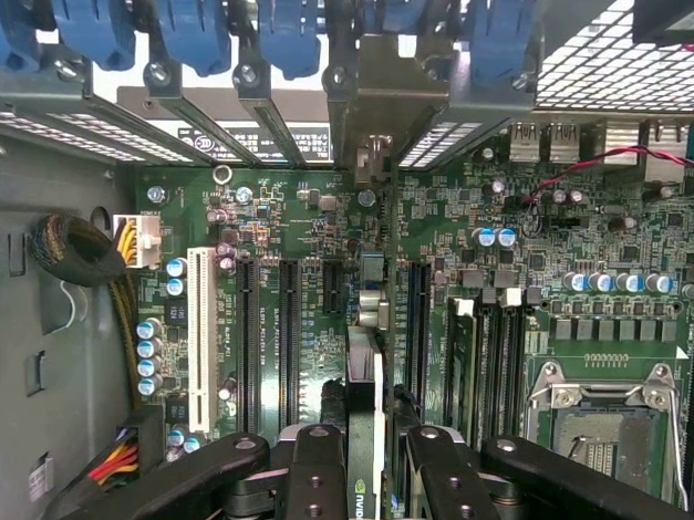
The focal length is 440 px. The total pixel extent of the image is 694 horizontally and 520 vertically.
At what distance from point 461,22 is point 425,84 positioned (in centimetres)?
1.4

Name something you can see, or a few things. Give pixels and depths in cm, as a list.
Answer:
- gpu (364, 436): 14.1 cm

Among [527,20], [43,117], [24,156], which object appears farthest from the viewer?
[24,156]

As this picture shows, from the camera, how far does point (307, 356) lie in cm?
21.2

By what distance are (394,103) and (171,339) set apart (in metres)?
0.160

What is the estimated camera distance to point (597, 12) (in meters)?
0.095

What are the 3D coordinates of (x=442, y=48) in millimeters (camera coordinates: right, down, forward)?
(21, -46, 95)

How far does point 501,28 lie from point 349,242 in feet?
0.438

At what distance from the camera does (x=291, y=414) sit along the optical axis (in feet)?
0.700

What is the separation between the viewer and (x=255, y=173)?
8.13 inches

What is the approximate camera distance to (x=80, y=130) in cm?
13.1

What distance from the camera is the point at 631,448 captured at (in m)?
0.216

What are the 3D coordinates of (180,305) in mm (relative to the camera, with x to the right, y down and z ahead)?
(-79, 22, 206)

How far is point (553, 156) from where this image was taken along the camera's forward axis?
192 millimetres

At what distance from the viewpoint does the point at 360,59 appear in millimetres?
97

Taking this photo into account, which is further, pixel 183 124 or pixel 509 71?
pixel 183 124

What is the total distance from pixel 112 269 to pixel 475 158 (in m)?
0.163

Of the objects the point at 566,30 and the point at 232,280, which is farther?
the point at 232,280
